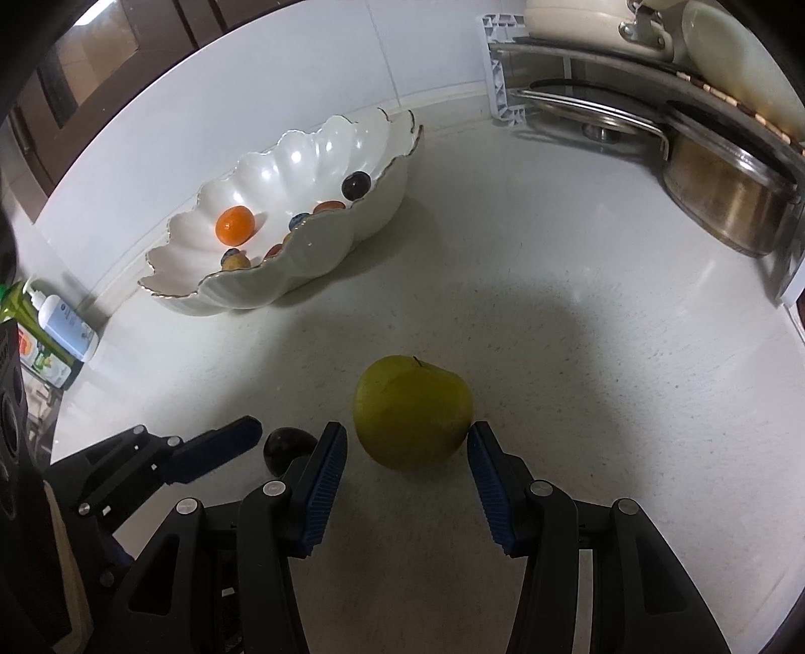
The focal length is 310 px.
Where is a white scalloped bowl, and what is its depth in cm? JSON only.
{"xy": [280, 182], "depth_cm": 31.7}
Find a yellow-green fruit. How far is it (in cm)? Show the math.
Position in the image: (412, 409)
Edges: (355, 394), (464, 438)
Span in the image = √((464 − 355)² + (438 − 394)²) = 118 px
True span ≈ 4.3 cm
Distance = focal length × true span ÷ span in the image = 310 × 4.3 ÷ 118 = 11.3 cm
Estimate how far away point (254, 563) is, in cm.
4.8
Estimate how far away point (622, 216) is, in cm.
19.4
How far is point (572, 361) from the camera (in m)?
0.14
